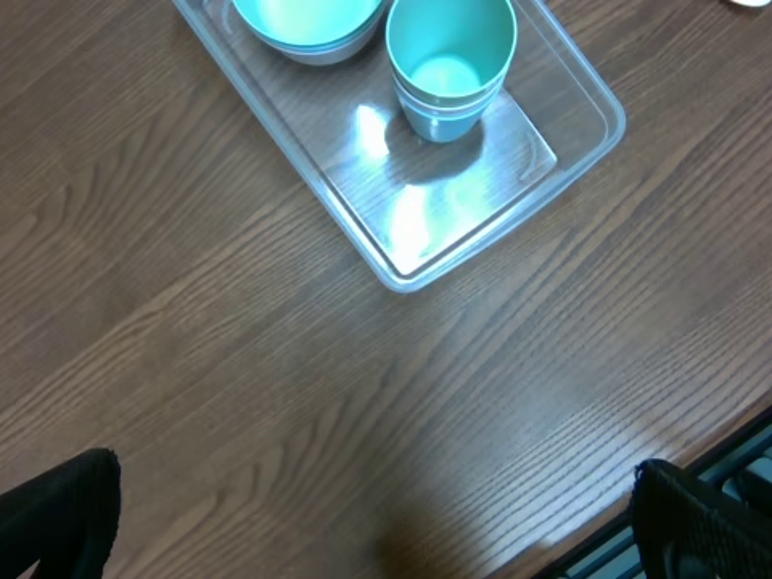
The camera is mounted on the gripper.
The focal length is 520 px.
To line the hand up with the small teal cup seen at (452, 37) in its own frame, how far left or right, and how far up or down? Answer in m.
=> It's 0.051 meters to the right and 0.071 meters up in the gripper's frame.
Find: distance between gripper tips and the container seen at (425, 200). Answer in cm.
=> I estimate 34.8 centimeters.
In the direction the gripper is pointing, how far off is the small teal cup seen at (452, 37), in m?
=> Estimated 0.324 meters.
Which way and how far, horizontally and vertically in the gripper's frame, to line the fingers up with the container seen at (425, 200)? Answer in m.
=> The in-plane displacement from the gripper axis to the container seen at (425, 200) amounts to 0.038 meters to the right and 0.049 meters down.
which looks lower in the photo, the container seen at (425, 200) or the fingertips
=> The fingertips are lower in the photo.
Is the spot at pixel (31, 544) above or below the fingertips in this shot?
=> In the shot, the spot at pixel (31, 544) is below the fingertips.
